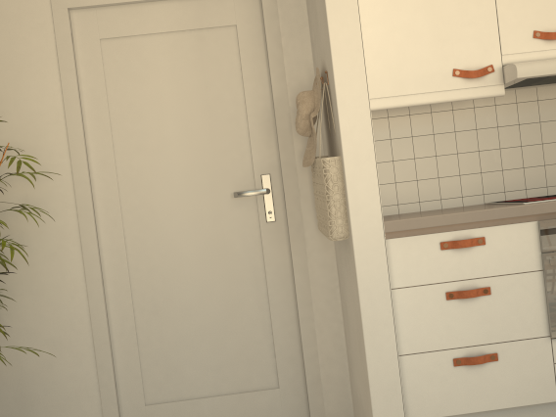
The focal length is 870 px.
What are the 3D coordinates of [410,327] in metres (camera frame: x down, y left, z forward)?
(0.45, -0.50, 3.25)

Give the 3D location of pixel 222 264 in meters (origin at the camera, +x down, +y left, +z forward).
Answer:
(0.25, 0.24, 3.80)

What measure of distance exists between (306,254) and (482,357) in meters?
0.92

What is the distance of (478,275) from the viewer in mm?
3261

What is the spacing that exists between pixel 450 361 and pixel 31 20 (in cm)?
223

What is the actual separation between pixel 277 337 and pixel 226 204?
2.06 feet

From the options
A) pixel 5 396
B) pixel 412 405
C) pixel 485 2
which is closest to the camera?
pixel 412 405

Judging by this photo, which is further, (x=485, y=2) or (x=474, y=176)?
(x=474, y=176)

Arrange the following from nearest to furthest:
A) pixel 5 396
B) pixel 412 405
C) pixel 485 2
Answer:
pixel 412 405, pixel 485 2, pixel 5 396

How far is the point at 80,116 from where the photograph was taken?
12.2 ft

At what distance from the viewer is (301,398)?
12.5ft

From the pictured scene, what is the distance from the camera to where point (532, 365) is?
3.27 m

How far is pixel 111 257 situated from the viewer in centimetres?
377

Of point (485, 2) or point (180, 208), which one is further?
point (180, 208)

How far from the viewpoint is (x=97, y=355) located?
12.3 feet

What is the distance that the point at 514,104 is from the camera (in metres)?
3.83

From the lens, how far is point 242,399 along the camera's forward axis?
3.80 m

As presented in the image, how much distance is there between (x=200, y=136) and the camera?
12.5 feet

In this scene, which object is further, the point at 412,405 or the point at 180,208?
the point at 180,208

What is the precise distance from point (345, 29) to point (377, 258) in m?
0.85

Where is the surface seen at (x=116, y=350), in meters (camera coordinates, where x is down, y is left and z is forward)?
(0.62, 0.70, 3.78)

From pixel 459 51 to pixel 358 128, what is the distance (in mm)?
622

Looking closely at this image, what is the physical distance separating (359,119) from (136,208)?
114cm
